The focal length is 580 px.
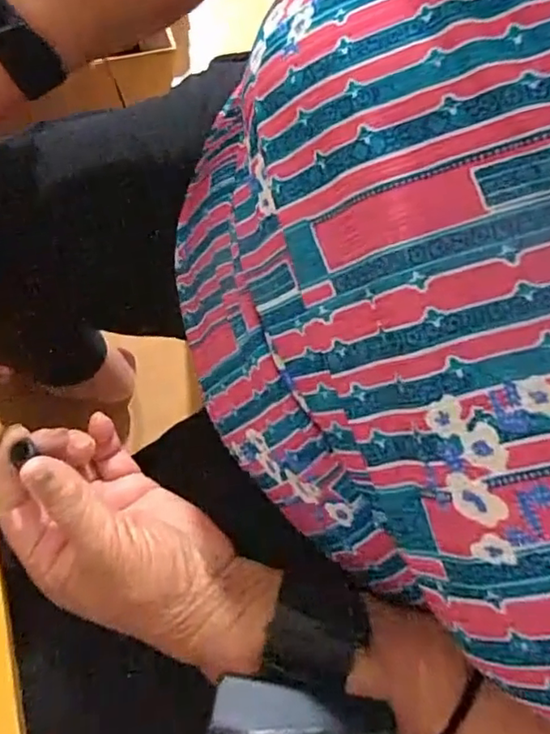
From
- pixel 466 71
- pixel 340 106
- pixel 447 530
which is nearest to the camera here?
pixel 466 71

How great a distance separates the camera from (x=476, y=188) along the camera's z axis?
17.6cm

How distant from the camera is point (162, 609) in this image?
29.3 cm

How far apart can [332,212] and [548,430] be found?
0.091m

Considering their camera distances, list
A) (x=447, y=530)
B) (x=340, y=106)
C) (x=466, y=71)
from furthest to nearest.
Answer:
(x=447, y=530) → (x=340, y=106) → (x=466, y=71)

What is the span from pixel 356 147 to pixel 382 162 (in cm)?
1.0

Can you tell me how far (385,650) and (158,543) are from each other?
10.8 cm

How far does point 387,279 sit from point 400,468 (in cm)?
6.9

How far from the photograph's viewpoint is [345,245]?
0.207m

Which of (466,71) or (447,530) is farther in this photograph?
(447,530)

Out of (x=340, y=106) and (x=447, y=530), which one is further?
(x=447, y=530)

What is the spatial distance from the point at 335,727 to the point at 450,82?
237 millimetres

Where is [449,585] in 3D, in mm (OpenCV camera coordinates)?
(53, 66, 224)

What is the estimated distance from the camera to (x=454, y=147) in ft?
0.572

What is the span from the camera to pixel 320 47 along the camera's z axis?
18.9cm

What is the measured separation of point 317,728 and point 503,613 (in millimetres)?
97

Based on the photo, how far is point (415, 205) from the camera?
0.185 m

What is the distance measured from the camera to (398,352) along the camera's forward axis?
200 millimetres

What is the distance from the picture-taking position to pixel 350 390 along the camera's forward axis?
0.744ft

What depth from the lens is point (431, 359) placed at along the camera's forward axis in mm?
196

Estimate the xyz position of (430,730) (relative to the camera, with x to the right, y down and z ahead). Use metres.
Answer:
(0.055, 0.133, 0.277)

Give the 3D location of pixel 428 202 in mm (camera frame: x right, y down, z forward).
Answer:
(46, -53, 183)
